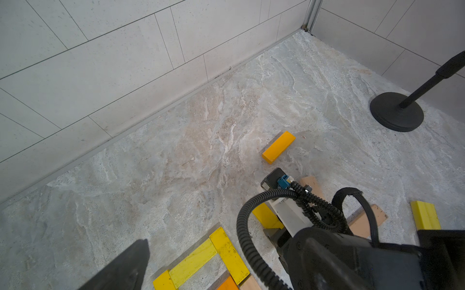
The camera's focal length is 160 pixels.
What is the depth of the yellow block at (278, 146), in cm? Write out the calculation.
Actual size: about 9.2 cm
Opposite edges: (265, 160), (291, 134)
Size in the image = sqrt((291 - 265)^2 + (160 - 134)^2) = 37 px
Depth = focal length * actual size / size in the image = 160 * 9.2 / 37 = 39.8 cm
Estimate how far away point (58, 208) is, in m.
0.35
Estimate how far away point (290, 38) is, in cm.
58.4
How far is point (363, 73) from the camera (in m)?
0.50
